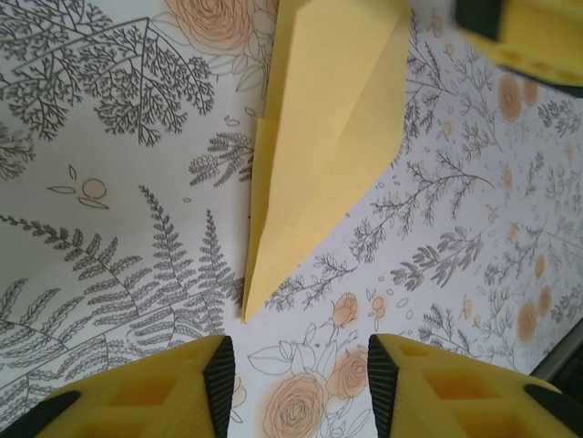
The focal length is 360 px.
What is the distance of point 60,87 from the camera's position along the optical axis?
0.119 meters

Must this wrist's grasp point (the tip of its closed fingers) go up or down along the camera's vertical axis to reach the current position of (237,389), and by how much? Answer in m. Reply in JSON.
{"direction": "down", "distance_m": 0.043}

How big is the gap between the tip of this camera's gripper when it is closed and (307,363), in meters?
0.098

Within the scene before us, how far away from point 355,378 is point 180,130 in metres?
0.162

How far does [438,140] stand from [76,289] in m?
0.224

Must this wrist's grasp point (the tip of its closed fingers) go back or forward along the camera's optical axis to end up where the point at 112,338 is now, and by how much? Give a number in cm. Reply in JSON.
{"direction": "forward", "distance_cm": 3.7}

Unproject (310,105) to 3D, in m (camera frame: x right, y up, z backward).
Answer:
(0.007, 0.051, -0.158)

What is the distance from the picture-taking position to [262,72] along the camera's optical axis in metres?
0.163

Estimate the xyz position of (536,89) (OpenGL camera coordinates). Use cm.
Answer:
(22.4, 11.9, -32.4)

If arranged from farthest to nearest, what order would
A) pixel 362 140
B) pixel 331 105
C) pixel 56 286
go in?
pixel 362 140 → pixel 331 105 → pixel 56 286

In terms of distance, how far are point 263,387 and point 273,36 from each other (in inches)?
6.51

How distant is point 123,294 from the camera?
132 mm

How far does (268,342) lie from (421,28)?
0.696 feet

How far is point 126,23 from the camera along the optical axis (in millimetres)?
130

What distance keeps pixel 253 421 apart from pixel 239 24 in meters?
0.181

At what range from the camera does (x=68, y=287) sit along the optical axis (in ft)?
0.402

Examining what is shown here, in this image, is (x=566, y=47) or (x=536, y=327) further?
(x=536, y=327)

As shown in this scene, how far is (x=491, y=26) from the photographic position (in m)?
0.137

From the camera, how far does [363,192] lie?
0.200 metres

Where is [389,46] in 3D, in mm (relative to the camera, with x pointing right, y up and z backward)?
(55, 100, -203)

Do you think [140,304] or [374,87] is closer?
[140,304]

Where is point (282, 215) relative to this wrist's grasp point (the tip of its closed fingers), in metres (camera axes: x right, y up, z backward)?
(-0.007, 0.036, -0.065)

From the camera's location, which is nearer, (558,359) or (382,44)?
(382,44)

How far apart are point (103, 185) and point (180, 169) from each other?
29mm

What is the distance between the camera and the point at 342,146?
0.609 feet

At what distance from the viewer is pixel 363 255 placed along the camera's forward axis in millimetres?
204

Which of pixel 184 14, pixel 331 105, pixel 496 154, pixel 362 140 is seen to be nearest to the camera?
pixel 184 14
